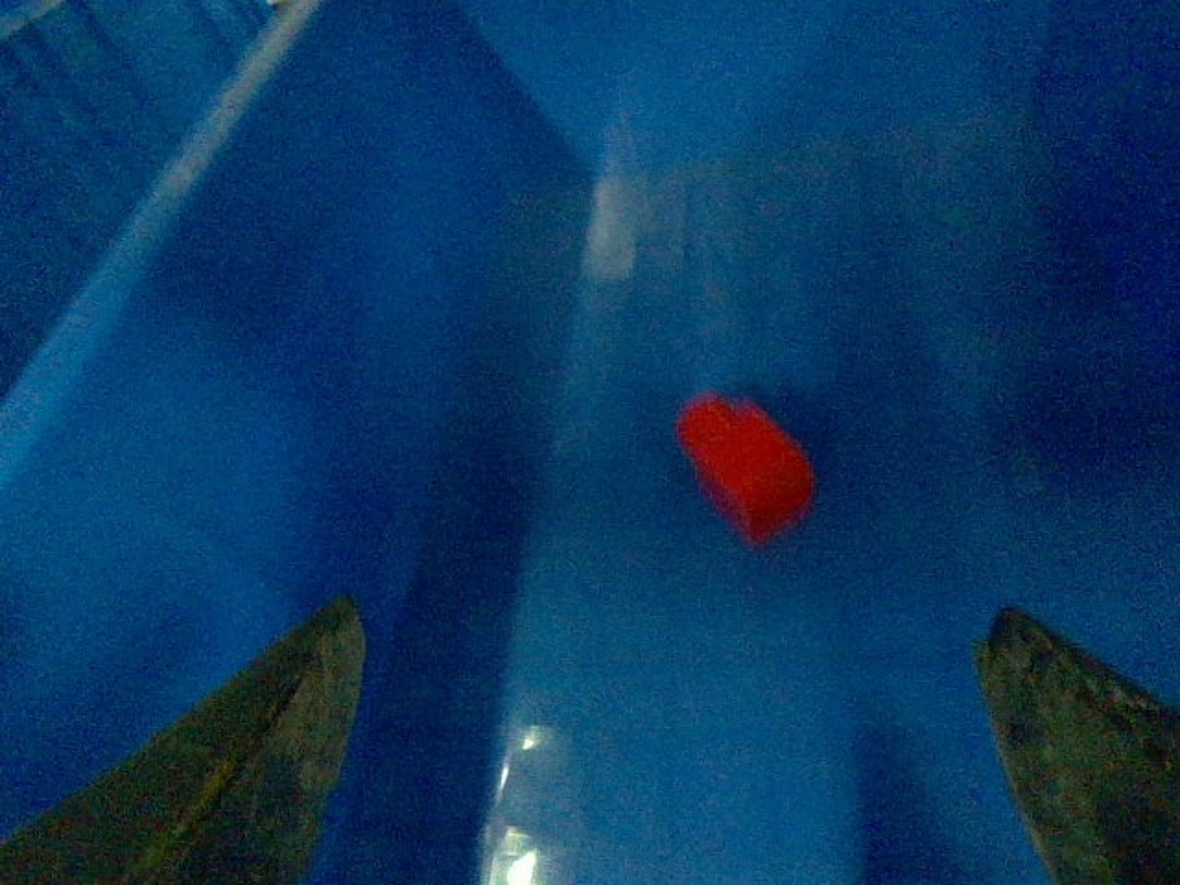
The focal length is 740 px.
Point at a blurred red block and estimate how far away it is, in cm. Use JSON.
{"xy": [745, 465], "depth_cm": 28.8}
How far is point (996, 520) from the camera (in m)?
0.290
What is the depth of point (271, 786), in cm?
7.6
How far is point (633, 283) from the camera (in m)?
0.413
